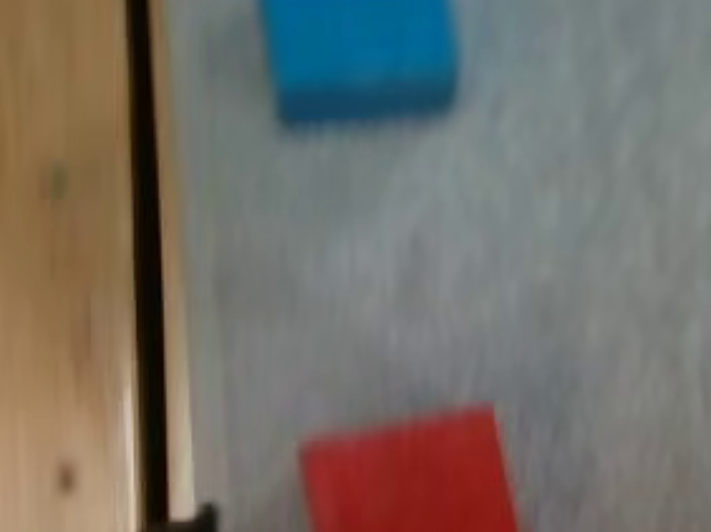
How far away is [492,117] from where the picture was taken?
0.362m

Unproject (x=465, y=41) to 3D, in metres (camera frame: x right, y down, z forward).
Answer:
(0.026, -0.054, 0.366)

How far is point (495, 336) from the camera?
0.351m

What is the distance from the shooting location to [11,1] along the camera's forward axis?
0.368 m

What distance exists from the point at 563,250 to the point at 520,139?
0.029 metres

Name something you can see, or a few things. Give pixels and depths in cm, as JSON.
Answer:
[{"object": "blue cube", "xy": [354, 8], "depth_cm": 32.6}, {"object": "red cube", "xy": [412, 518], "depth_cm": 30.5}]

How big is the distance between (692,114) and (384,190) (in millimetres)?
76

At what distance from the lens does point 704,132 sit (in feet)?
1.183

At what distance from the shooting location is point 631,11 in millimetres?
367

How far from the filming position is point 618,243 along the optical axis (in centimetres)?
35.5

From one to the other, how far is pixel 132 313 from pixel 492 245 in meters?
0.082

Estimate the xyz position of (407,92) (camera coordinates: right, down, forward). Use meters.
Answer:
(0.011, -0.038, 0.336)

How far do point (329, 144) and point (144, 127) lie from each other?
4.2 cm

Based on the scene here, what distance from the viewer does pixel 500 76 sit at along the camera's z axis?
36.4 cm

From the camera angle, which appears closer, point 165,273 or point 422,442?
point 422,442

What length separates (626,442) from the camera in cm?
34.6

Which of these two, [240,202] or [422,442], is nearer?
[422,442]
